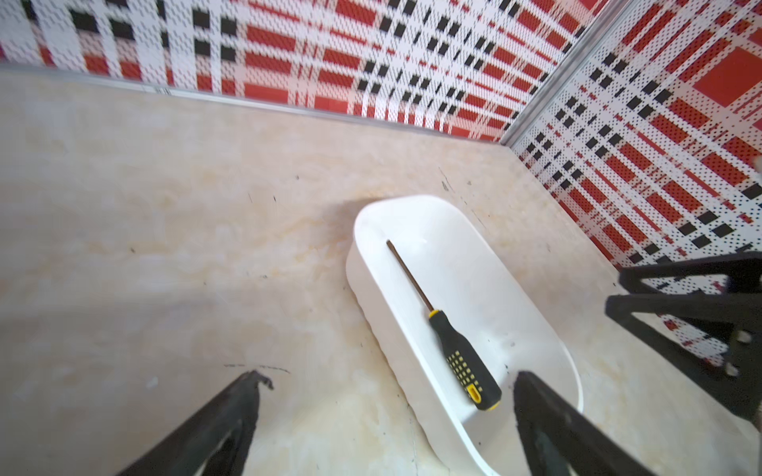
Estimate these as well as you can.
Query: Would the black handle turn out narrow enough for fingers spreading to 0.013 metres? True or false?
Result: false
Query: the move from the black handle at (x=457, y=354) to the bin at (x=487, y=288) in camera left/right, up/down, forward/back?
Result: right by 0.050 metres, up by 0.050 metres, forward by 0.054 metres
